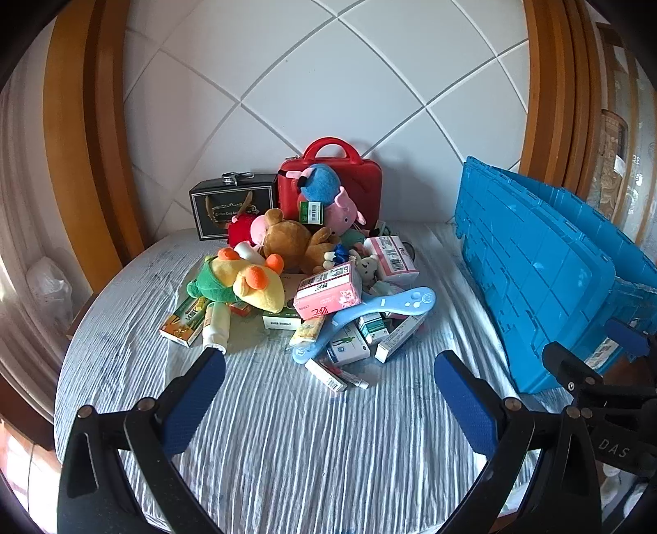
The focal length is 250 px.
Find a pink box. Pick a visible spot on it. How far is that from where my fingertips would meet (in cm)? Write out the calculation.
Where the fingertips would meet: pixel (326, 343), depth: about 13.1 cm
Pink box: pixel (334, 290), depth: about 44.0 cm
Forward = object depth - fingertip depth = 44.0 - 13.1 = 30.9 cm
Right of the fingertips: about 1.3 cm
Down from the fingertips: about -1.3 cm
Straight-line distance = sqrt(forward^2 + right^2 + down^2) = sqrt(30.9^2 + 1.3^2 + (-1.3)^2) = 31.0 cm
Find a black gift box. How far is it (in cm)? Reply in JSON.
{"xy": [217, 199], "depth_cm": 68.3}
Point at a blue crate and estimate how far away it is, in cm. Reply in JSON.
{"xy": [539, 286], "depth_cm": 29.3}
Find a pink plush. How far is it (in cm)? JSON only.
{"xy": [343, 212], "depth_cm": 58.8}
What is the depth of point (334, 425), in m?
0.36
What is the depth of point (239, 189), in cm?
67.2
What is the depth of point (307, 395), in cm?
40.8
